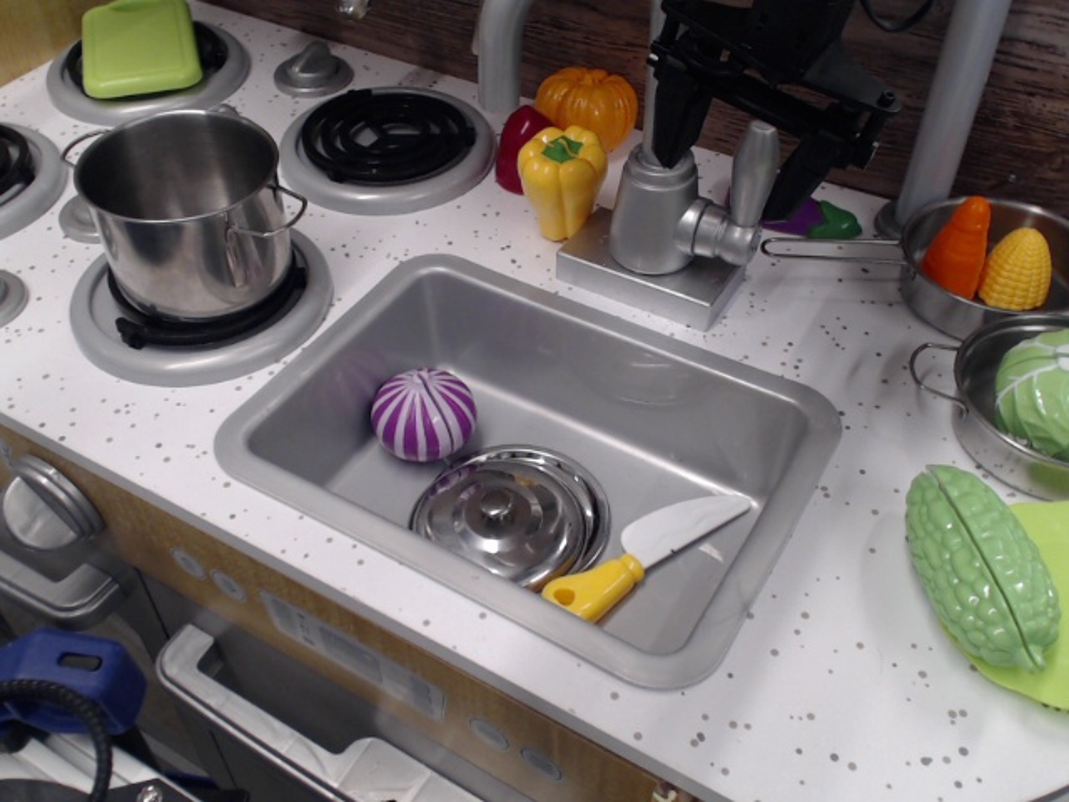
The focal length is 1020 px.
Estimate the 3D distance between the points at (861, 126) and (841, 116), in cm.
0.9
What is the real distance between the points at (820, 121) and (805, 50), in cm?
3.3
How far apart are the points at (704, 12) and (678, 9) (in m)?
0.01
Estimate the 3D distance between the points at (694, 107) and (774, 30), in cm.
6.1
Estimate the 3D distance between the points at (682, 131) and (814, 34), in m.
0.08
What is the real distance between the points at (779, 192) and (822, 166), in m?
0.02
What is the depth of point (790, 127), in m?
0.42
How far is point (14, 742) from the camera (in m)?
0.28
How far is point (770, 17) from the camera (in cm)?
38.8
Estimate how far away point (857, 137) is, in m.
0.41
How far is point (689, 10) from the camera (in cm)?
41.6
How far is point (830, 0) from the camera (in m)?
0.38
